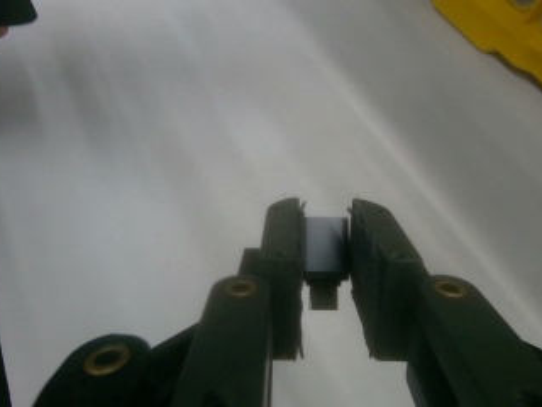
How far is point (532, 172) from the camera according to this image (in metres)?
0.186

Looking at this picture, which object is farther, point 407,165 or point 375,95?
point 375,95

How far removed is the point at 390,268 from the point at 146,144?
0.572ft

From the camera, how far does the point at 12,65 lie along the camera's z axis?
0.791 feet

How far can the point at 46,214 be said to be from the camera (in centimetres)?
19.5

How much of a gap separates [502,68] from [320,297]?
0.208 meters

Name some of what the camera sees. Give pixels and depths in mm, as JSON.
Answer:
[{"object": "small dark block", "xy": [326, 246], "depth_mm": 90}]

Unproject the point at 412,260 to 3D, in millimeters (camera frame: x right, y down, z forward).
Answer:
(27, 11, 68)

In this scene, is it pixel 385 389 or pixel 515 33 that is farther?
pixel 515 33

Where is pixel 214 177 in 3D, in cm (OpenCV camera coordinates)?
(-3.0, -1.4, 19.7)

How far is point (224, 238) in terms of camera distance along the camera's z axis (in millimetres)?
182

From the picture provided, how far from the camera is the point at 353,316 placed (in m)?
0.163

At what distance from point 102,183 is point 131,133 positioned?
0.034 meters

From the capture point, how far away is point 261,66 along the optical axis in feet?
0.749

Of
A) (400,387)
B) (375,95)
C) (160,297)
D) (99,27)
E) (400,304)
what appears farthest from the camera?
(99,27)

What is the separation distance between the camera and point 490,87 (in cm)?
21.0

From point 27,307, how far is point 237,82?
160mm

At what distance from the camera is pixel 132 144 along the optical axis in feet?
0.687
